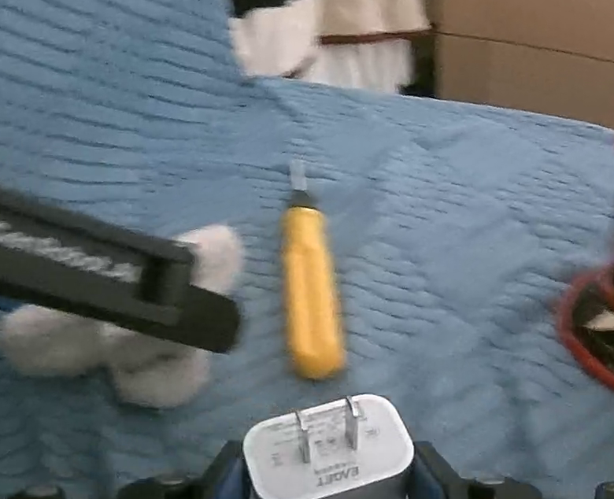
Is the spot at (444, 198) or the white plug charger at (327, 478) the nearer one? The white plug charger at (327, 478).
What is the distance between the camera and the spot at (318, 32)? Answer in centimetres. Around 67.4 cm.
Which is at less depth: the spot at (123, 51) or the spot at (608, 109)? The spot at (123, 51).
